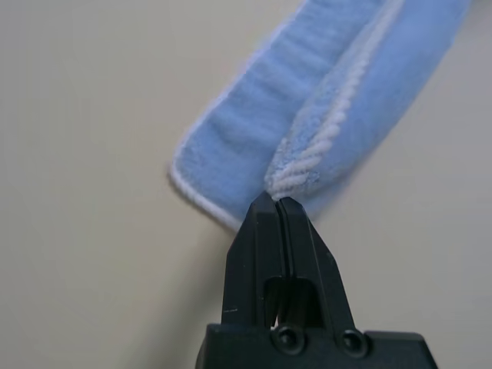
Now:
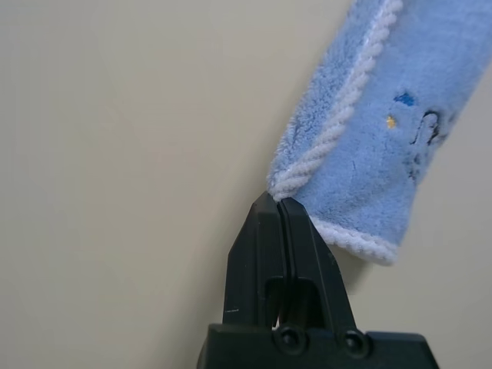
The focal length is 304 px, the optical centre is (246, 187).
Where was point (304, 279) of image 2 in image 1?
on the gripper
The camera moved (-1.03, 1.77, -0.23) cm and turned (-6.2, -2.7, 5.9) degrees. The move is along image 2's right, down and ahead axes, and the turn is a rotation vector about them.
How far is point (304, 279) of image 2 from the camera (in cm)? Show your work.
Same point in image 1: it moves with the camera, so can't triangulate
Estimated depth ≈ 8.1 cm
